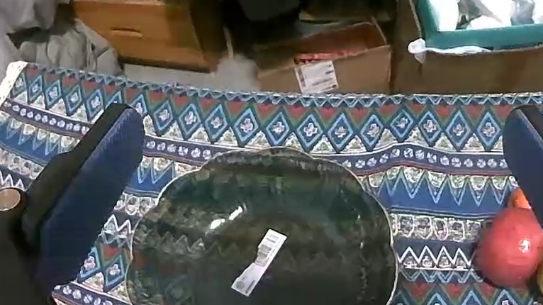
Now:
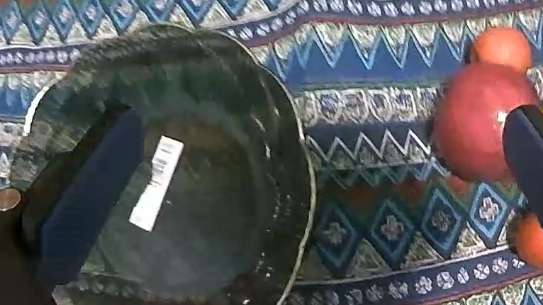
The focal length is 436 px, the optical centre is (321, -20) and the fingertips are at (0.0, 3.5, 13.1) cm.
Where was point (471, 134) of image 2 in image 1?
[502, 255]
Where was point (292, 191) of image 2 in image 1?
[376, 279]
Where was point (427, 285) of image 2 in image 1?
out of view
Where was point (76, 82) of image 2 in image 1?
[195, 176]
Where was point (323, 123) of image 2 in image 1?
[400, 236]
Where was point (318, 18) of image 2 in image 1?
[406, 162]
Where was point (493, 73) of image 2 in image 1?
[523, 215]
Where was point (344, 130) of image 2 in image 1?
[414, 242]
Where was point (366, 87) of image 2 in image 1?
[432, 215]
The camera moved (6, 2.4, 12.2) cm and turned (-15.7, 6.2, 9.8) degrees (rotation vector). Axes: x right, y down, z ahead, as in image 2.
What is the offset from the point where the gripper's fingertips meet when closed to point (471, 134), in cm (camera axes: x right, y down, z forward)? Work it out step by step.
Match in image 1: (502, 255)
Lens distortion: too large to triangulate
Depth ≈ 22.5 cm
Right of the camera ≈ 8.5 cm
Down from the camera ≈ 8.7 cm
Offset = (right, down, depth) − fingertips = (8.5, 8.7, 22.5) − (0.0, 3.5, 13.1) = (8.5, 5.2, 9.4) cm
If I closed now, would that point be between the fingertips? no
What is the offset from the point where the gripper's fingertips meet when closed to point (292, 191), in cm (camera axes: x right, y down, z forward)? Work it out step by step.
Match in image 1: (376, 279)
Lens distortion: too large to triangulate
Depth ≈ 23.0 cm
Right of the camera ≈ -1.7 cm
Down from the camera ≈ 12.1 cm
Offset = (right, down, depth) − fingertips = (-1.7, 12.1, 23.0) − (0.0, 3.5, 13.1) = (-1.7, 8.6, 9.9) cm
If I closed now, would that point be between the fingertips? no
